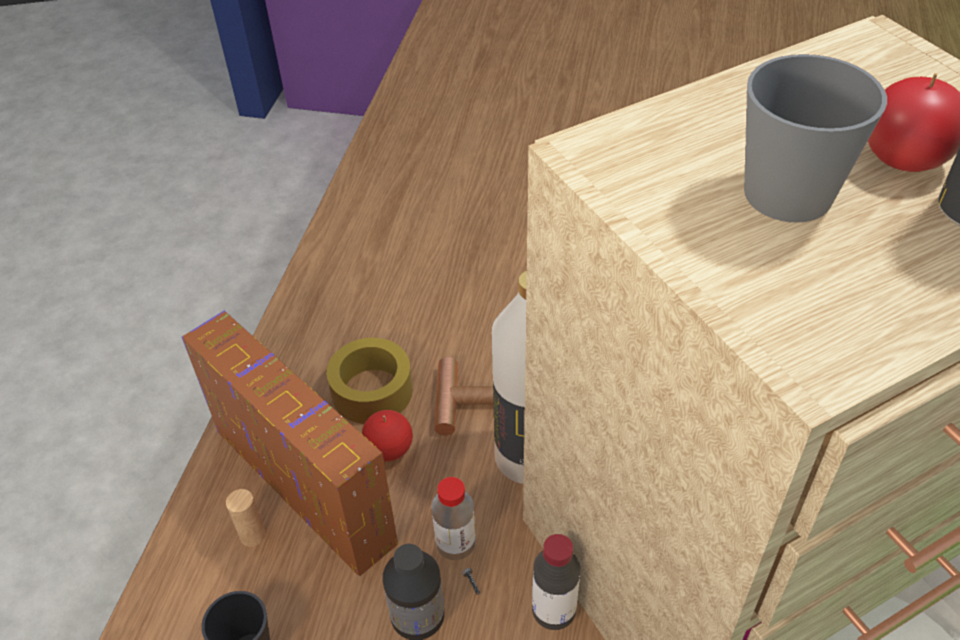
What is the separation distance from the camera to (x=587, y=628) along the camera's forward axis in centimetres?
104.4

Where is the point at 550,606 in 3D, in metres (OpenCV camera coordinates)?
(0.074, 0.302, 1.004)

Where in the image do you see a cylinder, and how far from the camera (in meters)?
(246, 517), 1.079 meters

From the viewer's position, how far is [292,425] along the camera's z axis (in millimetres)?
1008

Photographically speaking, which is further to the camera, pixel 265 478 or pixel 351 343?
pixel 351 343

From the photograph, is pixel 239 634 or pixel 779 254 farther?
pixel 239 634

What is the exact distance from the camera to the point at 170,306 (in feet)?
7.704

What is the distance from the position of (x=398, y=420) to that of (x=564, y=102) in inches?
31.31

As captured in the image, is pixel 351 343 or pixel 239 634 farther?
pixel 351 343

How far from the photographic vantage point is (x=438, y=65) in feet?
5.959

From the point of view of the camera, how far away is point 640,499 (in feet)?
2.641

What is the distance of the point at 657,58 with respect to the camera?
1.813m

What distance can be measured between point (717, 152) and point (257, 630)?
0.704 meters

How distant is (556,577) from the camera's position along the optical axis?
968 mm

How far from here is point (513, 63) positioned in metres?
1.814

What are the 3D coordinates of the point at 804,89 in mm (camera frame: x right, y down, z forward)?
(228, -162, 668)

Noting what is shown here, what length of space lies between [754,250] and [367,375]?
2.434 feet

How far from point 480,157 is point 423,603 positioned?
33.72 inches
